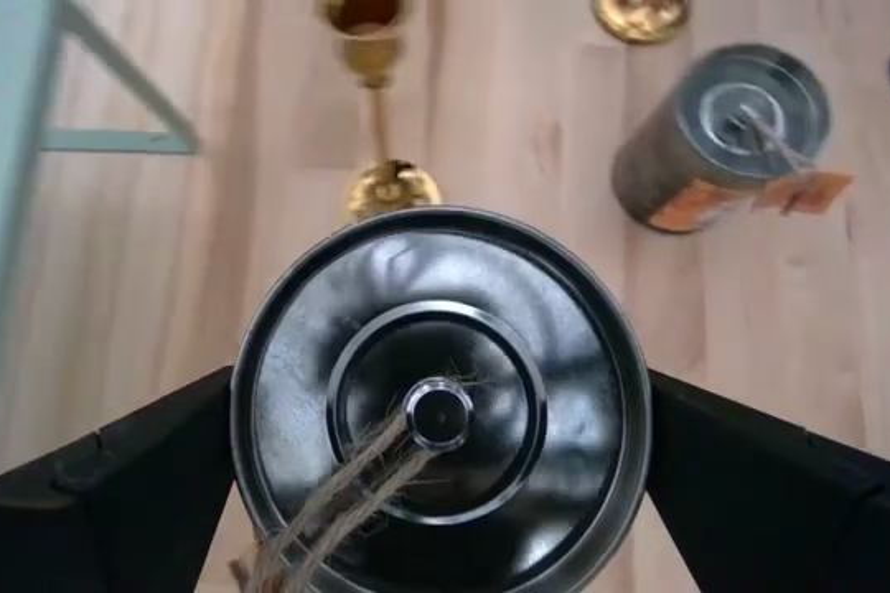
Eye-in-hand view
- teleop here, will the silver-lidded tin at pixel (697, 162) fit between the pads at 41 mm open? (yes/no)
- no
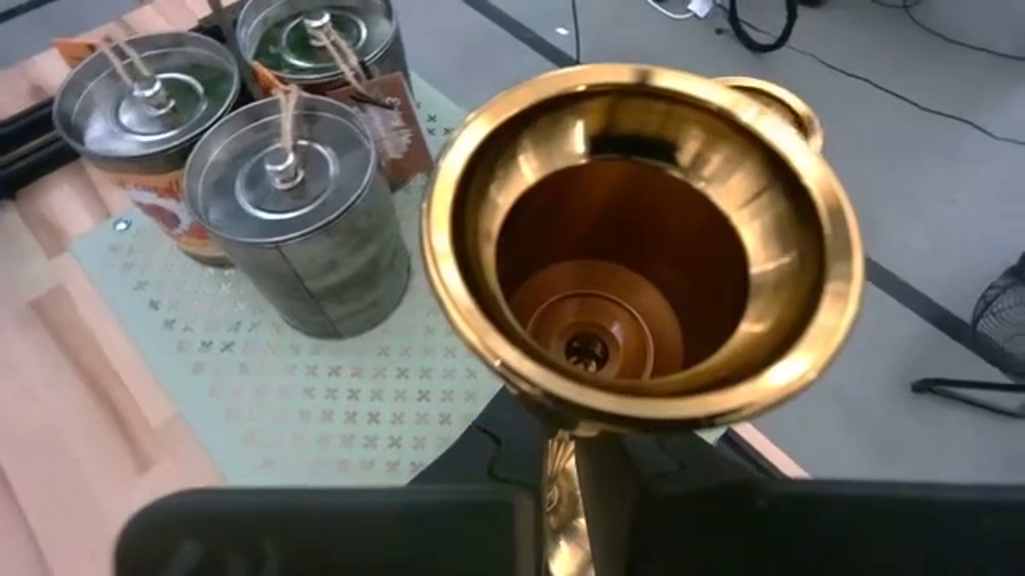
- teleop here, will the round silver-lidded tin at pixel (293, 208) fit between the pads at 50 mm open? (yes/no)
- no
